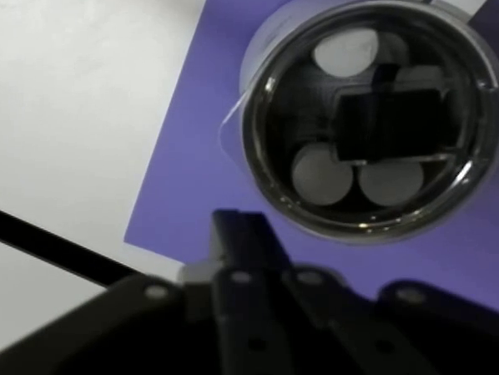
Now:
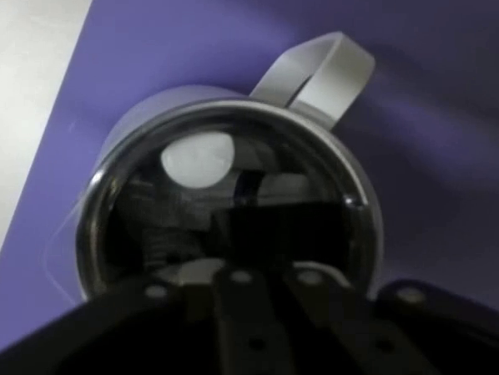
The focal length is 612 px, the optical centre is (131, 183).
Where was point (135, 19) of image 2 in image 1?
out of view
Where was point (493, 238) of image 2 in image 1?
out of view
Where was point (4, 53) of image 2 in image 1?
out of view
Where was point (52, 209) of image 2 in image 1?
[200, 112]
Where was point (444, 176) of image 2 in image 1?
out of view
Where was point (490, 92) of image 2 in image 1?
out of view
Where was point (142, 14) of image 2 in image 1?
out of view
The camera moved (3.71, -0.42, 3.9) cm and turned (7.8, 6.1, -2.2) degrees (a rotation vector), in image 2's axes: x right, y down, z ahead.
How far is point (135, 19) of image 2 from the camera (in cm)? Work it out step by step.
Same point in image 1: out of view, so can't triangulate
Estimated depth ≈ 25.4 cm
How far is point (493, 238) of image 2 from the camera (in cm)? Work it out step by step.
Same point in image 1: out of view, so can't triangulate
Estimated depth ≈ 26.4 cm
